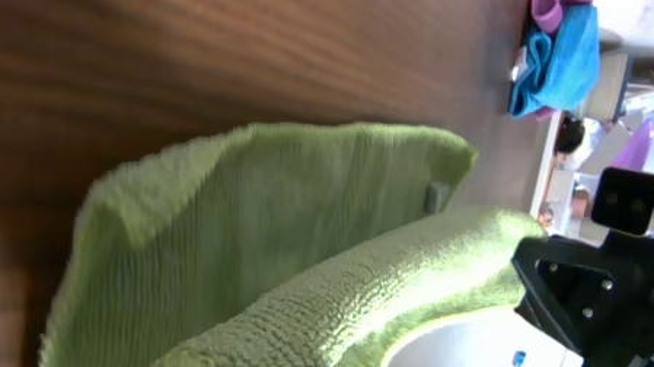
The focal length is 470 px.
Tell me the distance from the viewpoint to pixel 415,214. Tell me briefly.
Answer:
The z-distance from the camera to pixel 415,214 is 29.8 cm.
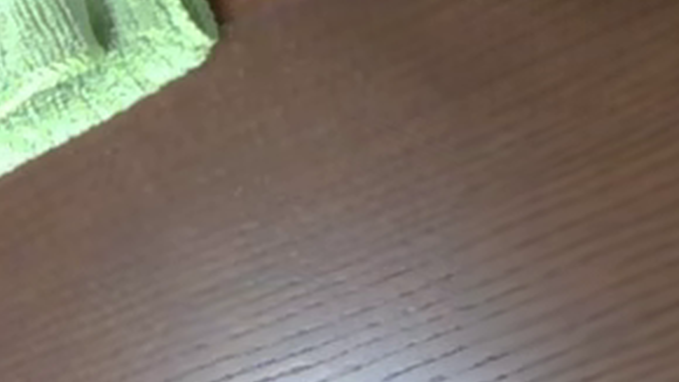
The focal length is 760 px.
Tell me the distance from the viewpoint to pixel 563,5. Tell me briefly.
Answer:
The z-distance from the camera to pixel 563,5 is 19.0 cm.
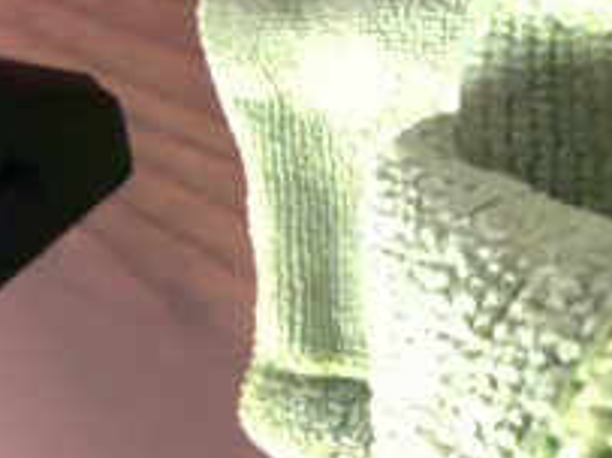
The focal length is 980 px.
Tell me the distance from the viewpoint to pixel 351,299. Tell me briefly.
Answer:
The z-distance from the camera to pixel 351,299 is 18.0 cm.
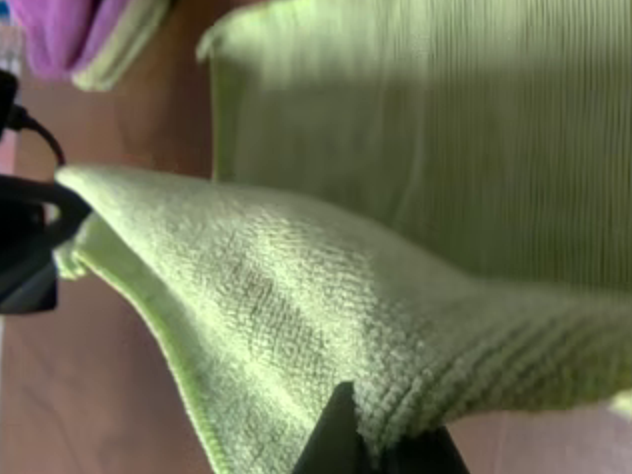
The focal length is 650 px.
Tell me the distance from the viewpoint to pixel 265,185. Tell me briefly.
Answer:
The z-distance from the camera to pixel 265,185 is 32.9 cm.
